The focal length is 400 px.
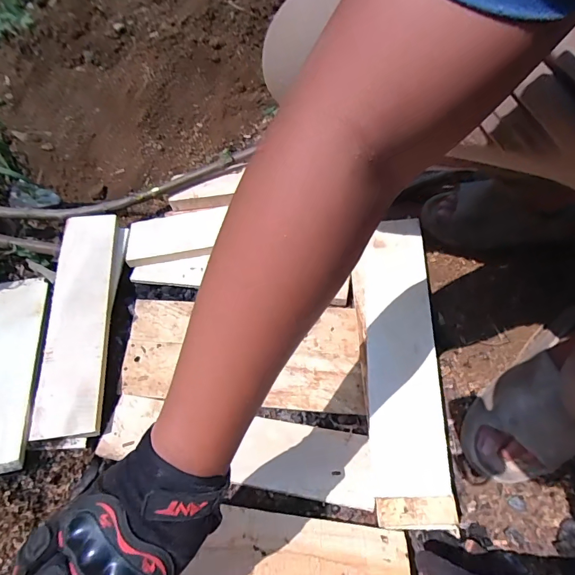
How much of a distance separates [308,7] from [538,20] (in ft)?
1.198

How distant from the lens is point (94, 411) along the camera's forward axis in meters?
0.570

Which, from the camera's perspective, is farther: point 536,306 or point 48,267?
point 48,267

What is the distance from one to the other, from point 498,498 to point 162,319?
0.567 metres

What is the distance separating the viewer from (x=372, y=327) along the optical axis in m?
0.562

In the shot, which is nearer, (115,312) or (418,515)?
(418,515)

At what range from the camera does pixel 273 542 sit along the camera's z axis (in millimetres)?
475

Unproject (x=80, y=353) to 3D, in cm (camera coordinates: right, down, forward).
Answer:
(-32.0, 10.1, 61.4)

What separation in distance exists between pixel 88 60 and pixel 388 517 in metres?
1.157

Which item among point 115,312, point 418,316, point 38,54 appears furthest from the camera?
point 38,54

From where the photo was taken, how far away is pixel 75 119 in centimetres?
95.9

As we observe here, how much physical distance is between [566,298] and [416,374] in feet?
0.984

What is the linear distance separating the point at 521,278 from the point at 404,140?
1.765 feet

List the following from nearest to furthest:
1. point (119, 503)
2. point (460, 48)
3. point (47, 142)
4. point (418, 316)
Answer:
point (460, 48)
point (119, 503)
point (418, 316)
point (47, 142)

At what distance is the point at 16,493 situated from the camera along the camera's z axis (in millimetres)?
516

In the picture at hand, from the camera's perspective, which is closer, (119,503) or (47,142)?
(119,503)

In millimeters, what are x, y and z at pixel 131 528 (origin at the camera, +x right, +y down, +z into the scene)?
(-109, 168, 278)

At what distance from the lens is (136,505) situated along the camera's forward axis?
0.277 meters

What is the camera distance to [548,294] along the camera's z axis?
0.631 metres

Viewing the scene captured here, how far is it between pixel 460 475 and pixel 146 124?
0.912 metres

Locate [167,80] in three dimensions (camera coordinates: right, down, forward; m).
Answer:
(-0.274, -0.473, 0.909)

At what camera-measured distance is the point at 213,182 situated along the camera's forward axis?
80.1 cm

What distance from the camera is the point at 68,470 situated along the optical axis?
54.5cm
